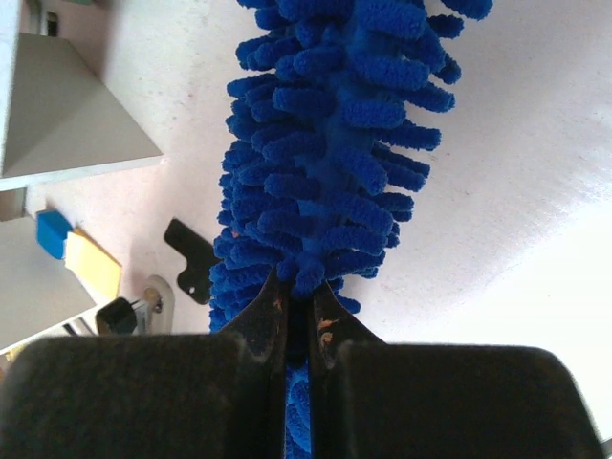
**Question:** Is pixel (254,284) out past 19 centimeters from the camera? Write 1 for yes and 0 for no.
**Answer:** 0

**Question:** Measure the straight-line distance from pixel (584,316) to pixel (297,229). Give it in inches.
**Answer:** 6.1 inches

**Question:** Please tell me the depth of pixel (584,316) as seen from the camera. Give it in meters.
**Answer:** 0.180 meters

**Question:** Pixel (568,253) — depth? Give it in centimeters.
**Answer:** 17.6 centimeters

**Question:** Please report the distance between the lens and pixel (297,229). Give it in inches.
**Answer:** 4.6 inches

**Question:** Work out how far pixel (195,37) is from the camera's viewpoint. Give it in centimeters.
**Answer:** 25.4 centimeters

